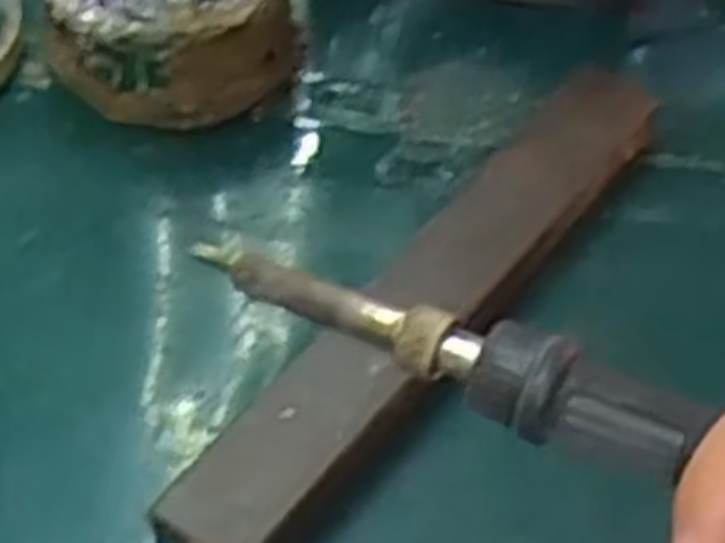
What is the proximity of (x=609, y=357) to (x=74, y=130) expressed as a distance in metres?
0.185

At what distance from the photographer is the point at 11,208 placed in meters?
0.387

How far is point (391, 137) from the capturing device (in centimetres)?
41.2

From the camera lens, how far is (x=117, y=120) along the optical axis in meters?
0.410

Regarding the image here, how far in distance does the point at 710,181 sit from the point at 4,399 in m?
0.224

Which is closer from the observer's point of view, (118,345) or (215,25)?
(118,345)

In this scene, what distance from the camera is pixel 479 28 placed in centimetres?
45.4

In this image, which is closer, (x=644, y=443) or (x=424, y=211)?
(x=644, y=443)

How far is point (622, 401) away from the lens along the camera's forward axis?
21.9 cm

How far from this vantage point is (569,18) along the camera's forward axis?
454 mm

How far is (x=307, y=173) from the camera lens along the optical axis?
0.400m

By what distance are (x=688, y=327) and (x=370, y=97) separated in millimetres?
132

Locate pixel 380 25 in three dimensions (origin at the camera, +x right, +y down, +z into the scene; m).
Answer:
(0.006, -0.089, 0.462)

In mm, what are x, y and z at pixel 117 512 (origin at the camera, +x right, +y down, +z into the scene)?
(-63, 62, 318)

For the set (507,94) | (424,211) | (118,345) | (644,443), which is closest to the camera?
(644,443)

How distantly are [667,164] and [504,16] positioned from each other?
0.091m

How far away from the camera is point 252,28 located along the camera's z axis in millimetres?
408

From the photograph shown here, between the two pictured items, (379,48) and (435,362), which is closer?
(435,362)

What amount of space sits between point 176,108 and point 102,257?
0.194 ft

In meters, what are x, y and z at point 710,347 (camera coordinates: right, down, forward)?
(0.102, 0.022, 0.373)

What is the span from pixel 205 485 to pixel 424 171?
0.473 feet

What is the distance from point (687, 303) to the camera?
1.238 ft

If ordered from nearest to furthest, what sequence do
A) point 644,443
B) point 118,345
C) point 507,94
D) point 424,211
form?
point 644,443 → point 118,345 → point 424,211 → point 507,94
